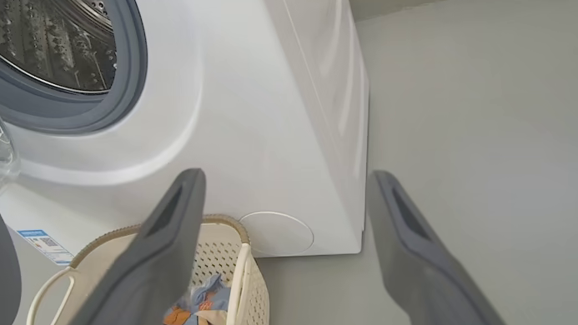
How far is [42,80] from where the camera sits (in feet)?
1.87

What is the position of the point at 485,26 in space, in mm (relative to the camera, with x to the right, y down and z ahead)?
(437, -306, 923)

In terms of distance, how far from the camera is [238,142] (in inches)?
17.89

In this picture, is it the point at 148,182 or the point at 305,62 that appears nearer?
the point at 305,62

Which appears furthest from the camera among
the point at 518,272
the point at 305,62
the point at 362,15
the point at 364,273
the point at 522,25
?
the point at 362,15

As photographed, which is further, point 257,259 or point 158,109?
point 257,259

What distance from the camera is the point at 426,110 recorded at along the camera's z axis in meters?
0.78

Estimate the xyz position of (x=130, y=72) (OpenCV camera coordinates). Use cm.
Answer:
(-17.1, -9.7, 43.0)

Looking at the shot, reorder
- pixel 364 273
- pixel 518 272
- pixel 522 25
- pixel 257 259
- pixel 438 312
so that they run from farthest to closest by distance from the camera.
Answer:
pixel 522 25 → pixel 257 259 → pixel 364 273 → pixel 518 272 → pixel 438 312

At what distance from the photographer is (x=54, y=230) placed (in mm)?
672

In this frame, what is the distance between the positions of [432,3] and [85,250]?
1.00 m

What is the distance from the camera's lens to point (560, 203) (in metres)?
0.56

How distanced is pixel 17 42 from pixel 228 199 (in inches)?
15.15

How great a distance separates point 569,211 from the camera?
546mm

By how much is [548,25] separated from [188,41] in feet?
2.62

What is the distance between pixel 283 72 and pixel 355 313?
0.34 metres

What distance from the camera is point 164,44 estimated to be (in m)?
0.40

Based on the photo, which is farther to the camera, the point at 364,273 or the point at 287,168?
the point at 364,273

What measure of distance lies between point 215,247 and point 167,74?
0.27 meters

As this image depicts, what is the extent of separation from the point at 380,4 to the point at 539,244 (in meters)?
0.79

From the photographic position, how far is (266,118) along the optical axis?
0.42m

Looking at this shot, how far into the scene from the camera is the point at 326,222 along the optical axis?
0.54m

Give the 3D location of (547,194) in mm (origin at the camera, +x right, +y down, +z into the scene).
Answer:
(353, 44, 575)
